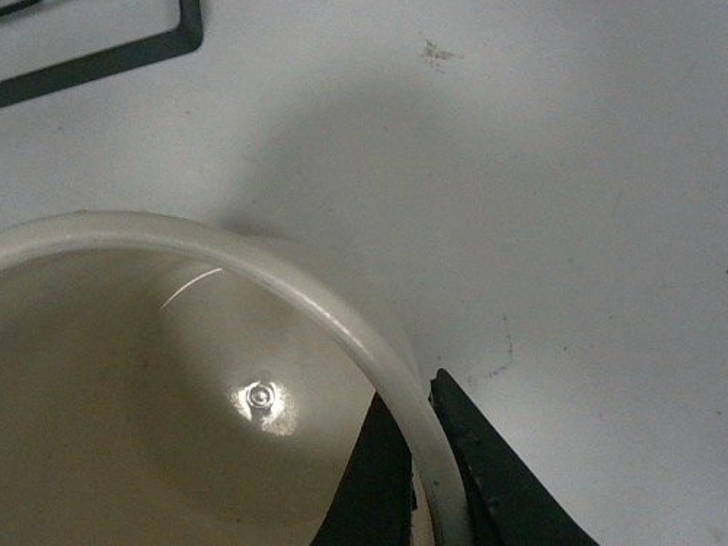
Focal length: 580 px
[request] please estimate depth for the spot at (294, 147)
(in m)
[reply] 0.19 meters
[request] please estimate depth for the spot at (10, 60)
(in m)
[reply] 0.21 meters
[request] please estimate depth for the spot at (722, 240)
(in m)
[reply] 0.16 meters
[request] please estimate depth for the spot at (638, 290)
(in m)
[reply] 0.17 meters
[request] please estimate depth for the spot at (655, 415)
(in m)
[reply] 0.16 meters
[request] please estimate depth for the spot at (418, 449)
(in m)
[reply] 0.08 meters
